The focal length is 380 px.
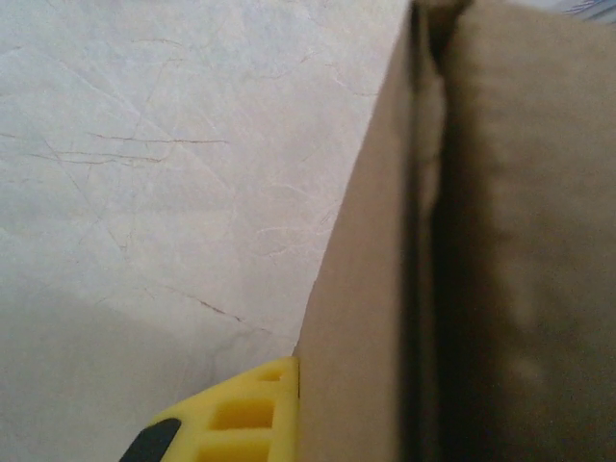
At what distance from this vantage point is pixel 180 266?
0.122m

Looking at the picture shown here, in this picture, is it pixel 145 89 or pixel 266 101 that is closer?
pixel 145 89

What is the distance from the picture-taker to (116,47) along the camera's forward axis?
0.392 feet

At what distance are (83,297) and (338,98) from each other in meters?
0.152

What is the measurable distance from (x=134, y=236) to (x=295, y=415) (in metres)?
0.076

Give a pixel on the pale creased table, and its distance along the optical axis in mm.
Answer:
(144, 192), 118 mm

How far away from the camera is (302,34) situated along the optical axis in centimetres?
18.7

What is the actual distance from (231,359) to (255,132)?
0.088 meters

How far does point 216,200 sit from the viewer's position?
0.135 metres

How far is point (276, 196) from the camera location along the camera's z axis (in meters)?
0.156

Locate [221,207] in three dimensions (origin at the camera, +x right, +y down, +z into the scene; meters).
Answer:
(-0.029, -0.009, 0.137)

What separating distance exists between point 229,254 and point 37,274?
0.190 feet

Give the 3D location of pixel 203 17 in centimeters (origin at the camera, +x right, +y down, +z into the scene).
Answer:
(-3.8, -8.3, 14.5)

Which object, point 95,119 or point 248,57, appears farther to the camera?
point 248,57

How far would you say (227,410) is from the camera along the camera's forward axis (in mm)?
69

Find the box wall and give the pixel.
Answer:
(500, 269)

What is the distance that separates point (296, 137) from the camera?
6.73 inches

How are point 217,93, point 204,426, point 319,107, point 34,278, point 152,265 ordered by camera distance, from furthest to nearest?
point 319,107
point 217,93
point 152,265
point 34,278
point 204,426

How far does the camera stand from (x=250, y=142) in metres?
0.151
